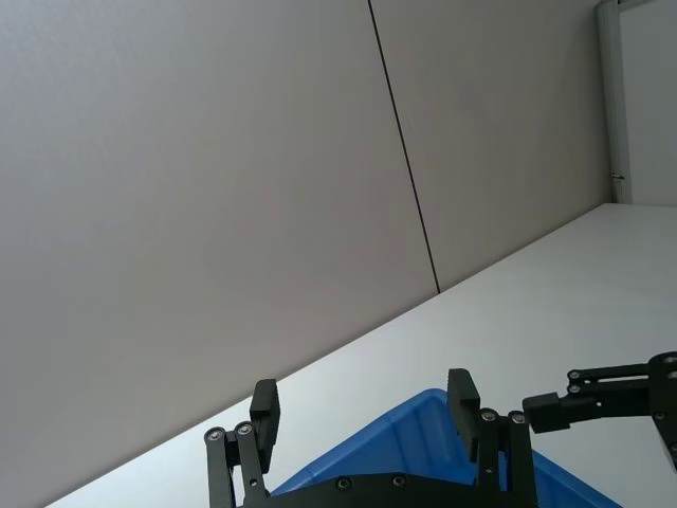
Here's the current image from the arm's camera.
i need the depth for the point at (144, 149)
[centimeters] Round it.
That's 46 centimeters.
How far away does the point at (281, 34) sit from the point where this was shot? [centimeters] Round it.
50 centimeters from the camera.
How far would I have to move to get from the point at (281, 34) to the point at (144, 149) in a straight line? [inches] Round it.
roughly 8 inches
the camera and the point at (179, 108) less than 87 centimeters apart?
Yes
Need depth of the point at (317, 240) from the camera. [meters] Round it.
Somewhere near 0.56 meters.
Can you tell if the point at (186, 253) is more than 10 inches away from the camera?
Yes
